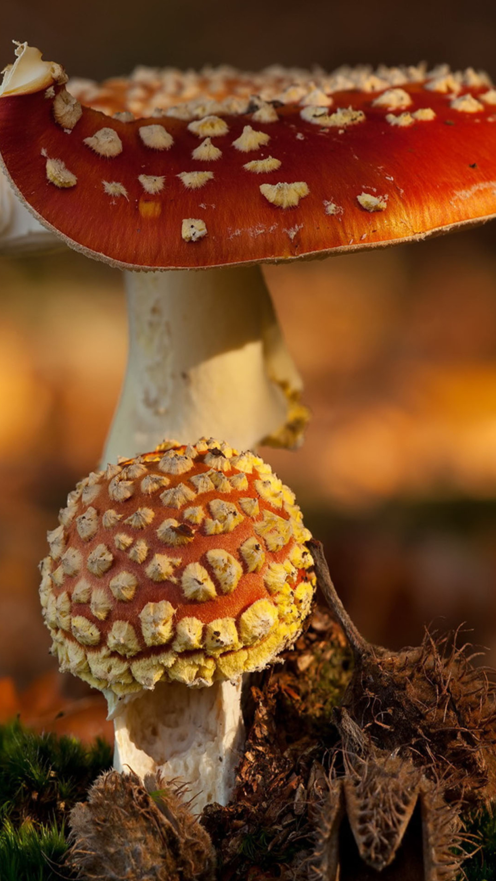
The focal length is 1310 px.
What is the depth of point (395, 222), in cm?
22.1
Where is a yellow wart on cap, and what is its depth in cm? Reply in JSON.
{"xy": [333, 117], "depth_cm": 23.5}
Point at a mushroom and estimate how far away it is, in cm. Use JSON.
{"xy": [177, 600], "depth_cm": 20.3}
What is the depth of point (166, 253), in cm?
21.6
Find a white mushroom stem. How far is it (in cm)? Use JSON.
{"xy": [202, 361], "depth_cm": 27.6}
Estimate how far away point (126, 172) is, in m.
0.222
